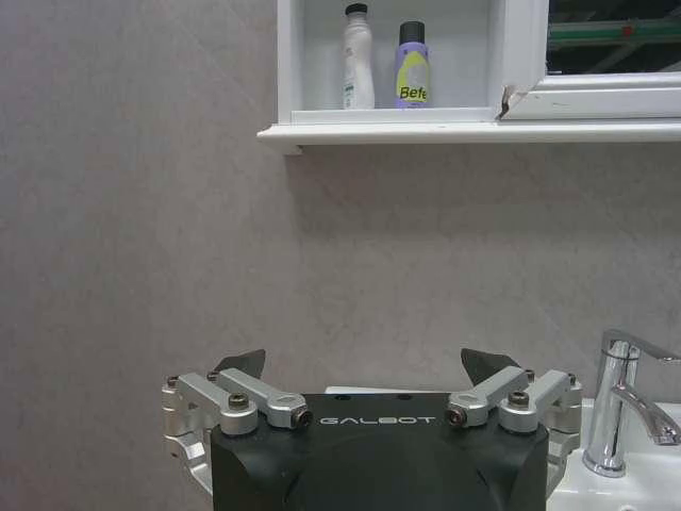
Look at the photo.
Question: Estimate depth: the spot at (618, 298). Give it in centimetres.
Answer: Close to 60.8 cm.

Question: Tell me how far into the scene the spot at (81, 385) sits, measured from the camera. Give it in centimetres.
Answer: Close to 74.2 cm.

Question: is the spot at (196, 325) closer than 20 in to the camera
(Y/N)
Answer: N

